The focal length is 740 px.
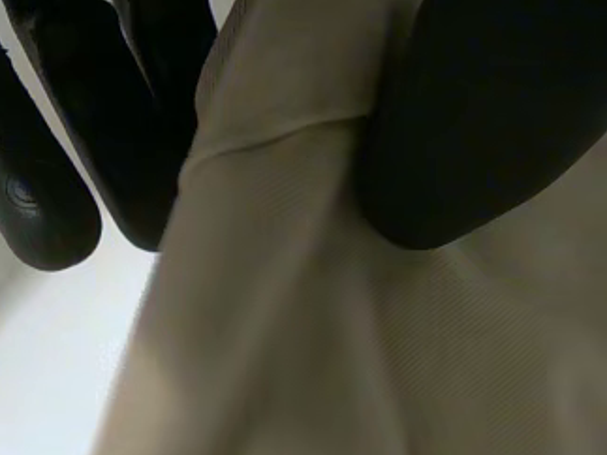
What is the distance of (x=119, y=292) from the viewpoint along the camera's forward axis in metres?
0.532

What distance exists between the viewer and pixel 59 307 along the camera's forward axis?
589 mm

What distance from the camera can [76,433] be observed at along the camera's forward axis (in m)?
0.435

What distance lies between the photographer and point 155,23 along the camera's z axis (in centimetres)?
13.5
